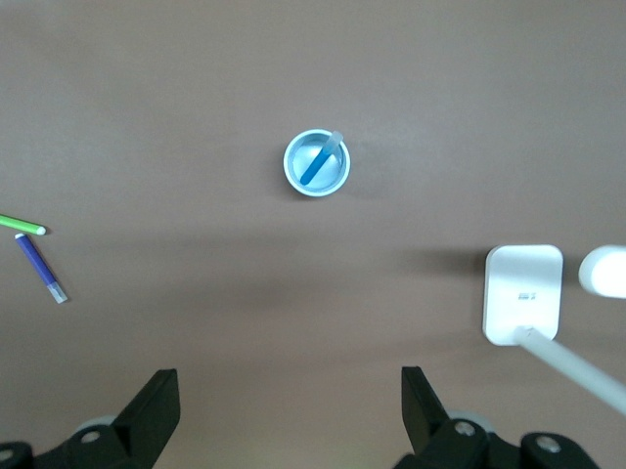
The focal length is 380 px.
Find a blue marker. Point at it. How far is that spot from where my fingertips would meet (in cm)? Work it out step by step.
Where the fingertips would meet: at (290, 373), depth ≈ 16.4 cm
Blue marker: at (22, 239), depth ≈ 62.1 cm
Ahead = object depth - fingertip depth = 62.1 - 16.4 = 45.7 cm
Right of the fingertips ≈ -47.4 cm
Down from the fingertips ≈ -5.3 cm
Total distance = sqrt(ahead^2 + right^2 + down^2) = sqrt(45.7^2 + (-47.4)^2 + (-5.3)^2) = 66.1 cm
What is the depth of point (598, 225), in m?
0.610
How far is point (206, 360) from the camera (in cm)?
65.7
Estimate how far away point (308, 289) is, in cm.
63.6
